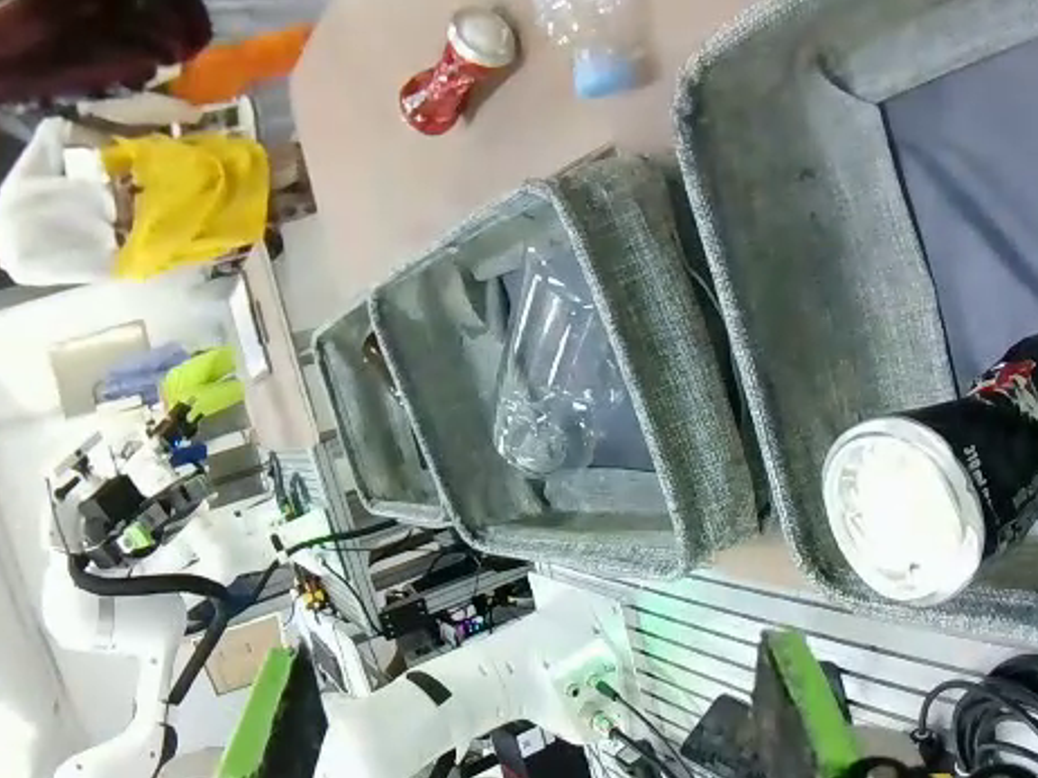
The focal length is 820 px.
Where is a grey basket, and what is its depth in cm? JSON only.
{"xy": [441, 349], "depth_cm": 64.4}
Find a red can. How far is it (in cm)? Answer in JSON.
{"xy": [481, 46], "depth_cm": 50.4}
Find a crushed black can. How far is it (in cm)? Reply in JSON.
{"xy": [935, 489], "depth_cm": 19.0}
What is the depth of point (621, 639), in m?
0.92
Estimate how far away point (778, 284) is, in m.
0.32
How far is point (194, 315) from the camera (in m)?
5.24
